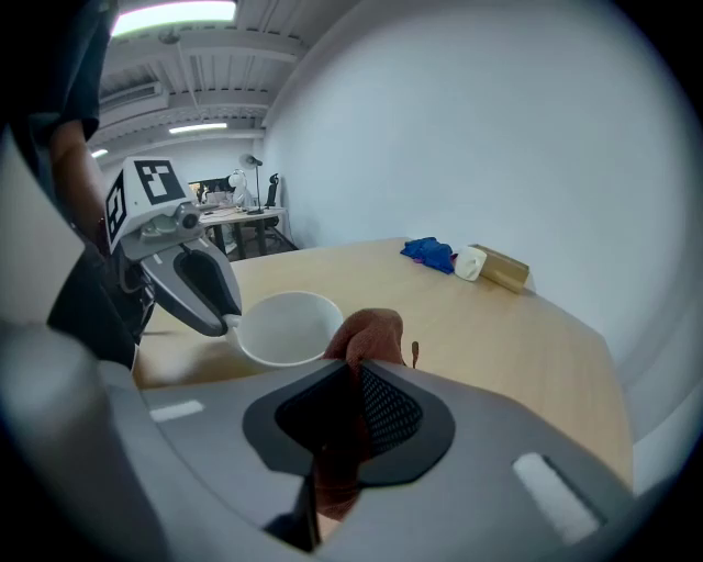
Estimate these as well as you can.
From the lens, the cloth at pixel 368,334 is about 4.4 inches away.
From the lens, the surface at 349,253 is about 22.0 inches away.
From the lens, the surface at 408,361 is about 8.3 inches away.
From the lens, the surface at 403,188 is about 31.2 inches away.
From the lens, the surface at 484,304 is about 13.5 inches away.
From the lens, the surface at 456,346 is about 9.2 inches away.
